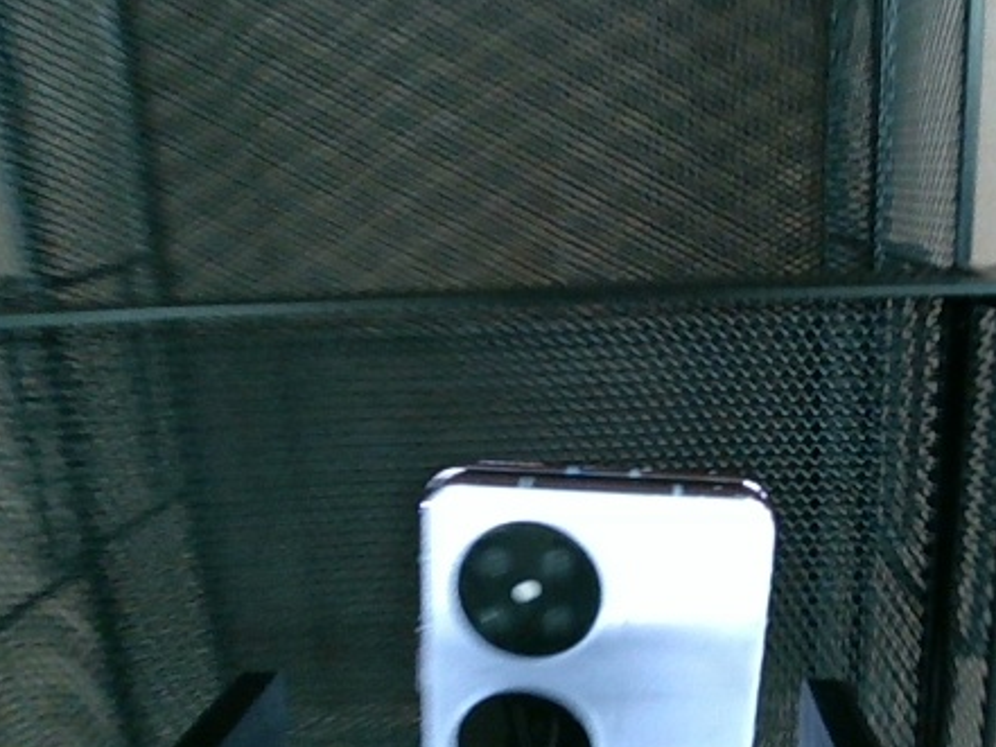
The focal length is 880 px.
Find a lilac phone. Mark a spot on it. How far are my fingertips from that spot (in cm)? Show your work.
Where the fingertips would meet: at (551, 700), depth ≈ 16.4 cm
Lilac phone: at (597, 655), depth ≈ 19.3 cm
Forward = object depth - fingertip depth = 19.3 - 16.4 = 2.9 cm
Right of the fingertips ≈ 0.8 cm
Down from the fingertips ≈ 0.0 cm
Total distance = √(forward² + right² + down²) = √(2.9² + 0.8² + 0.0²) = 3.0 cm
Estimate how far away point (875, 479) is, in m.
0.263
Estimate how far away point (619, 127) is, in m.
0.300
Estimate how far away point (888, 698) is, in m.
0.246
